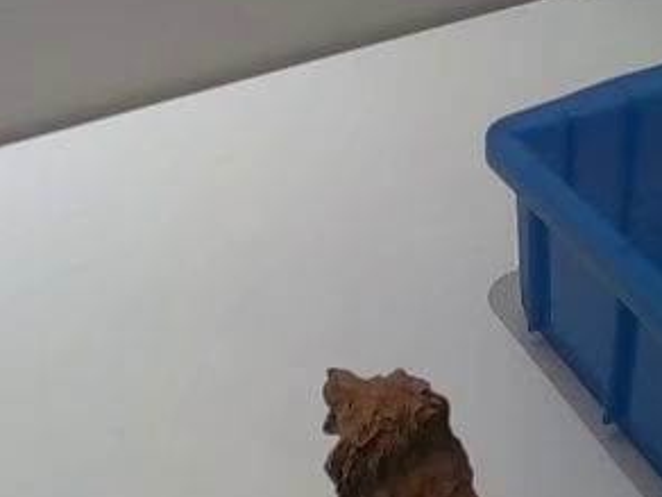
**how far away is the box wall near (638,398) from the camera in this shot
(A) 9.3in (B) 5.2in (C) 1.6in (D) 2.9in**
A

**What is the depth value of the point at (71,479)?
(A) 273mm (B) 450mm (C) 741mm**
A

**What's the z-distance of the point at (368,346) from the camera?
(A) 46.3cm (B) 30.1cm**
B

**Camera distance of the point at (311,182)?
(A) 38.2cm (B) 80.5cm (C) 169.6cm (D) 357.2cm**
A

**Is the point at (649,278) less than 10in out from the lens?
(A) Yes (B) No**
A

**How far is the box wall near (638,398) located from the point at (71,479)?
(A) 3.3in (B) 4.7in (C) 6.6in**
C

